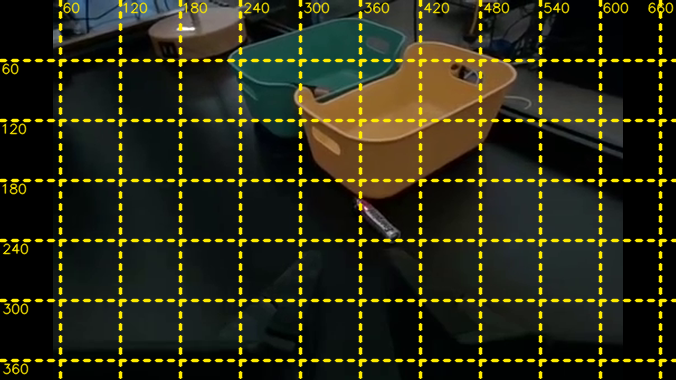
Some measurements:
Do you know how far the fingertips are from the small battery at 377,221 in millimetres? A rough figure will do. 136 millimeters
